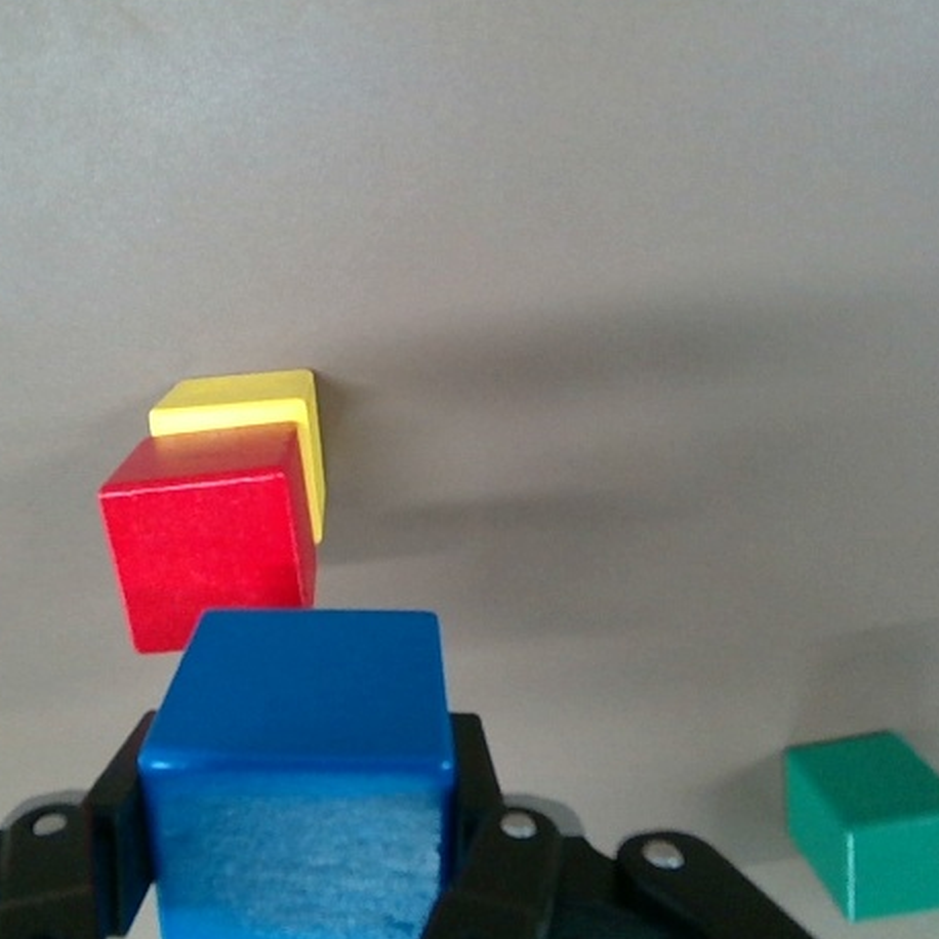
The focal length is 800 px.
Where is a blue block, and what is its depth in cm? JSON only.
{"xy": [296, 757], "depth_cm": 12.5}
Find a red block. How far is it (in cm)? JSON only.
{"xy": [206, 511], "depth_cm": 20.2}
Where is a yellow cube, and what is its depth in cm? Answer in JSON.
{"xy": [283, 394], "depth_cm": 25.2}
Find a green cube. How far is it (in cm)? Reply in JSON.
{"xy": [880, 825], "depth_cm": 30.2}
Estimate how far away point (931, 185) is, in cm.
27.4
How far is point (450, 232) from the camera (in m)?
0.277
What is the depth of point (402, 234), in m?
0.277
